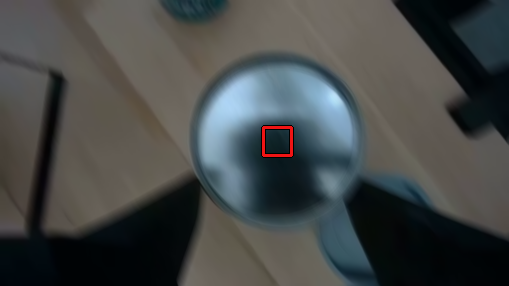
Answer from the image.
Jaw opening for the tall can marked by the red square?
63 mm
